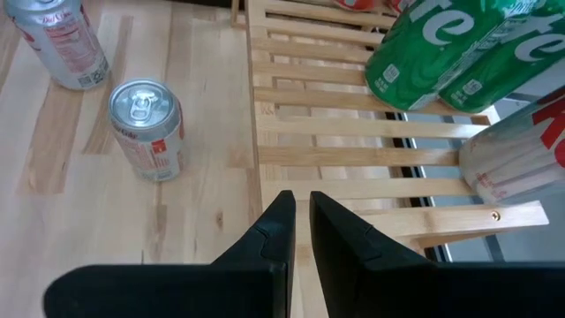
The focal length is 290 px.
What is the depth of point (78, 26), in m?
0.296
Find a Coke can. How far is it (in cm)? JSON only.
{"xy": [513, 155], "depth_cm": 19.9}
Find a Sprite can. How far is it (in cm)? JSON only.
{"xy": [444, 32], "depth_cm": 18.0}
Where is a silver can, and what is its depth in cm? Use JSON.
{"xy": [51, 22], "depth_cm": 27.6}
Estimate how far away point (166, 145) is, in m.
0.271
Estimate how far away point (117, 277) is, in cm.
3.4
